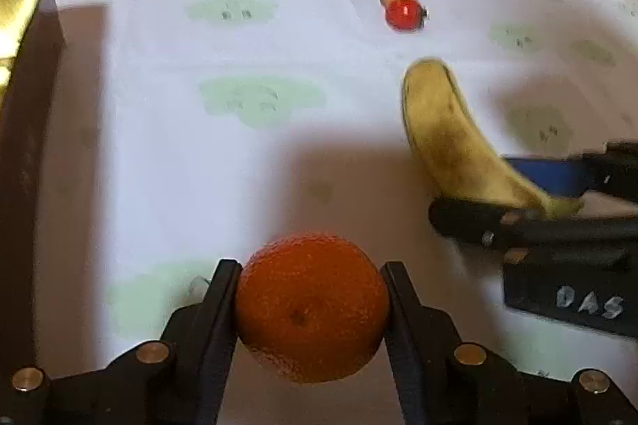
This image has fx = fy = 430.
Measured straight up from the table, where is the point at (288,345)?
Its height is 5.9 cm.

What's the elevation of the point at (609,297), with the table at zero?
Its height is 7.3 cm.

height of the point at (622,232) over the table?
Its height is 7.1 cm.

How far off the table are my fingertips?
I'd estimate 3.4 cm.

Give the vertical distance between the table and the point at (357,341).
Its height is 6.0 cm.

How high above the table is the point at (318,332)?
It's 6.3 cm up.

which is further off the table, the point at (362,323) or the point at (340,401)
The point at (362,323) is higher.

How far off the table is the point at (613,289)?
Its height is 7.6 cm.

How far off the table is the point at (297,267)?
Its height is 6.4 cm.

